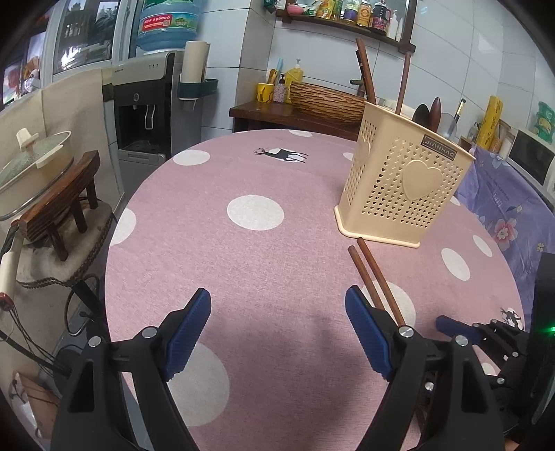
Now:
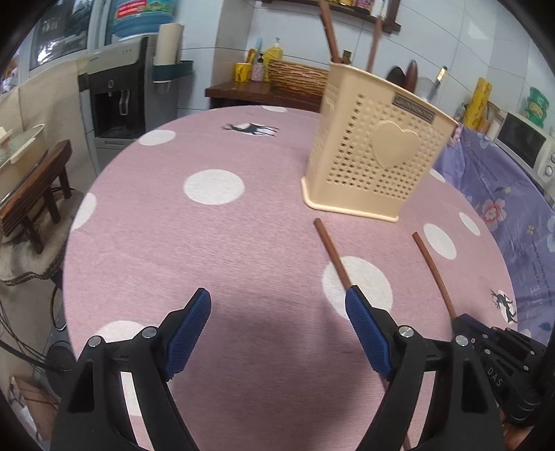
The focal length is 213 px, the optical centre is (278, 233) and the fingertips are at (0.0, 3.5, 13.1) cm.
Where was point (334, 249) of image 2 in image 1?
[367, 274]
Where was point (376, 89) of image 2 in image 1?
[409, 132]
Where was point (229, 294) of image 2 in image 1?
[281, 314]
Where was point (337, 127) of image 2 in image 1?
[374, 165]
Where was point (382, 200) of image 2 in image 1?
[407, 229]
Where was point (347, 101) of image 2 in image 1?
[384, 143]
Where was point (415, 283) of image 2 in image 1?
[434, 303]
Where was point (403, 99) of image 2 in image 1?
[431, 140]
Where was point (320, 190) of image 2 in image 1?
[355, 220]
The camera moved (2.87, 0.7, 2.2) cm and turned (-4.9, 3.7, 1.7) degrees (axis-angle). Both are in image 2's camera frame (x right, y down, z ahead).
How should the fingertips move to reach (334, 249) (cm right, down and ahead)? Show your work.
Same point in image 1: (367, 274)
Lens distortion: too large to triangulate
Depth by eye ≈ 19.3 cm
Right of the camera = (x - centre x) · depth / focal length = (334 - 278) · 19.3 / 213 = 5.1 cm
Down from the camera = (y - centre y) · depth / focal length = (249 - 233) · 19.3 / 213 = 1.4 cm
From the fingertips = (right, down, depth) - fingertips = (5.1, 1.4, 19.3) - (0.0, 3.5, 13.1) = (5.1, -2.1, 6.2) cm
If I closed now, would that point be between the fingertips? no
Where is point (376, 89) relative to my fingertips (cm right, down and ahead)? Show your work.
Same point in image 1: (409, 132)
Lens distortion: too large to triangulate
Depth by eye ≈ 13.2 cm
Right of the camera ≈ 8.0 cm
Down from the camera ≈ -11.8 cm
From the fingertips = (right, down, depth) - fingertips = (8.0, -11.8, 13.2) - (0.0, 3.5, 13.1) = (8.0, -15.3, 0.1) cm
If I closed now, would that point be between the fingertips? no
